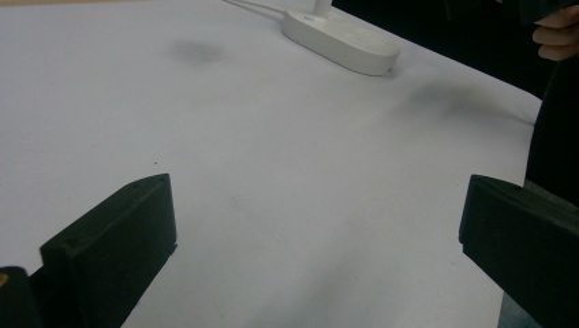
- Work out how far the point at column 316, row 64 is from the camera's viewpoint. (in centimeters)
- 38 centimeters
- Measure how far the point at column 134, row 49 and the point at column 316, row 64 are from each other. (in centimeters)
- 21 centimeters
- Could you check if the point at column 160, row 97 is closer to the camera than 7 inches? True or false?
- false
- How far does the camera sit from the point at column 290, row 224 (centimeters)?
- 19 centimeters
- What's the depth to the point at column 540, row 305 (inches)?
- 2 inches
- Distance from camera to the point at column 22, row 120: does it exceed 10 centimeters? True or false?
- true
